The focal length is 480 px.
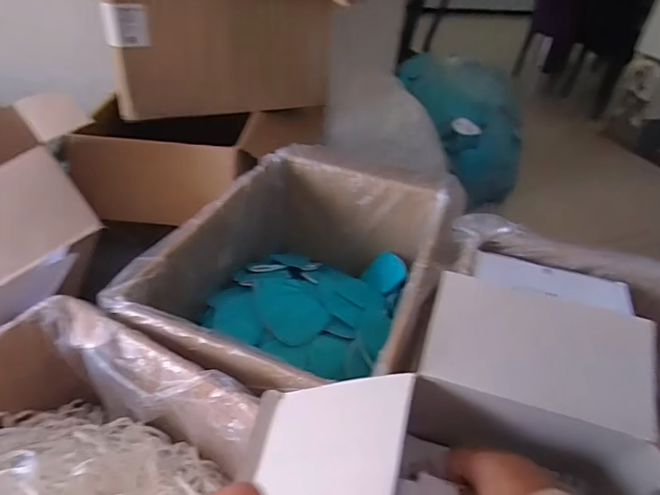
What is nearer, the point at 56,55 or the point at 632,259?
the point at 632,259

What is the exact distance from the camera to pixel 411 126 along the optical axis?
1.69 m

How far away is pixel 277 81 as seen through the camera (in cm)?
131.5

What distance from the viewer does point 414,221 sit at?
1079 millimetres

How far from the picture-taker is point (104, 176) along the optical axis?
1.24 metres

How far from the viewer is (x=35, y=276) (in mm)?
829

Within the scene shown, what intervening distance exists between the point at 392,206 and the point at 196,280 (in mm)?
471

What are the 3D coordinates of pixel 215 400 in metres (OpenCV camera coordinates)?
(-0.145, 0.194, 0.605)

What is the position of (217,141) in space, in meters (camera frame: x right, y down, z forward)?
(-0.325, -0.307, 1.375)

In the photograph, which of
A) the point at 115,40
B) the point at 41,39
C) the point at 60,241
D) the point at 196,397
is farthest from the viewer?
the point at 41,39

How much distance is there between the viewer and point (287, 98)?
1367 millimetres

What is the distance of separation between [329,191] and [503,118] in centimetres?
126.9

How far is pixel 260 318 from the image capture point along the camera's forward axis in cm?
92.5

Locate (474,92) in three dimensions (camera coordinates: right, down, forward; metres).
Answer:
(0.621, -0.669, 2.051)

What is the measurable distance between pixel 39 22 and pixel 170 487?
150.8 cm

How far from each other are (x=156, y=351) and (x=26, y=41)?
1376 millimetres

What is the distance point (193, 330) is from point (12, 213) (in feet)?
1.63

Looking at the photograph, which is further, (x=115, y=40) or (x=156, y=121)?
(x=156, y=121)

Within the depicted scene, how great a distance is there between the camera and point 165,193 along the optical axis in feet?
4.44

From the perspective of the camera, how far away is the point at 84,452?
25.31 inches

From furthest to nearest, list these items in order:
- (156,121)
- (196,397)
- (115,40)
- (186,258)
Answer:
(156,121)
(115,40)
(186,258)
(196,397)

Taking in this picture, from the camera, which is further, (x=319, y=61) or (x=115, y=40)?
(x=319, y=61)

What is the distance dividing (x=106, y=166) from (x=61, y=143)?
0.425 feet
